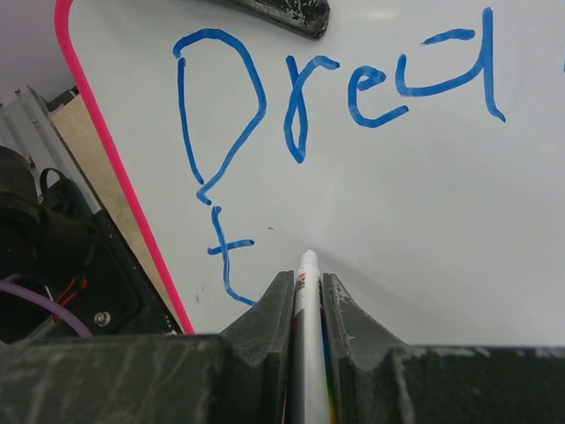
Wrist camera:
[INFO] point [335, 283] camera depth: 5.0 inches
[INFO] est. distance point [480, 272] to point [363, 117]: 3.7 inches
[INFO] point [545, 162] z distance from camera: 6.0 inches
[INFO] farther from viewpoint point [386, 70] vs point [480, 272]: point [480, 272]
